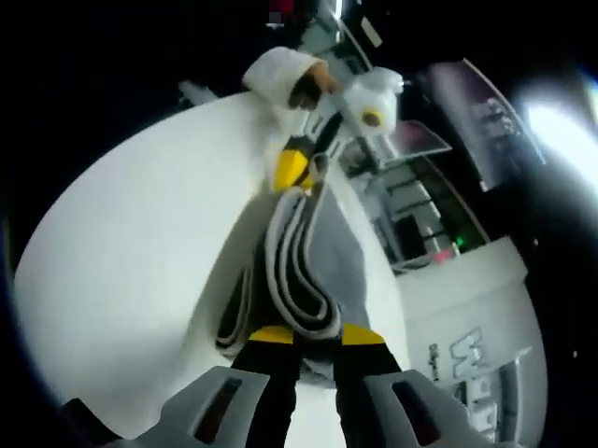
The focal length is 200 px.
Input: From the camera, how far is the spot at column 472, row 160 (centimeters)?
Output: 45.2 centimeters
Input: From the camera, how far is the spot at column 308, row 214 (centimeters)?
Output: 17.9 centimeters
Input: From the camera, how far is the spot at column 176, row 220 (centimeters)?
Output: 10.3 centimeters
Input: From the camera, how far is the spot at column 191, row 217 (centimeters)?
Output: 11.5 centimeters
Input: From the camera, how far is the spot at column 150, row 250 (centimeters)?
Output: 8.3 centimeters
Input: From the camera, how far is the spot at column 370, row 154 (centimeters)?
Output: 59.3 centimeters
